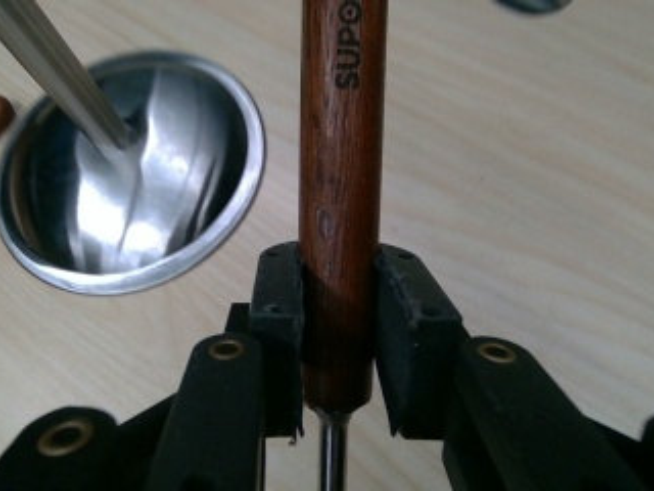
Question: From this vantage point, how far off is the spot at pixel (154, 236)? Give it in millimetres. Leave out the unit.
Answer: 208

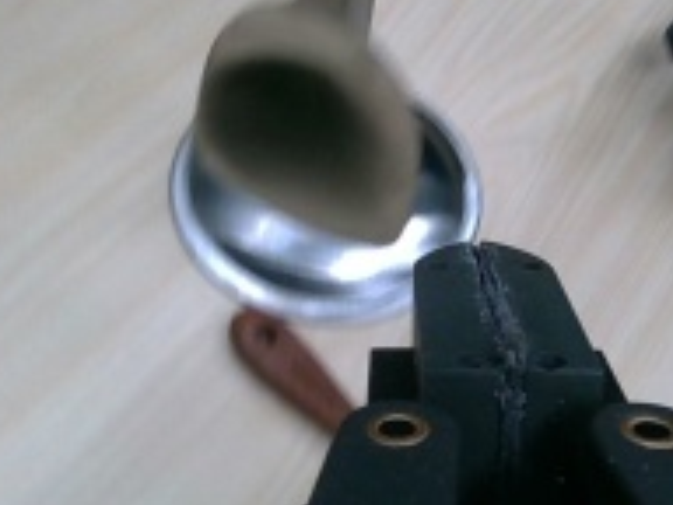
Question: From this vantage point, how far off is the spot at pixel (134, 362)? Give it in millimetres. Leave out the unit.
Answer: 321

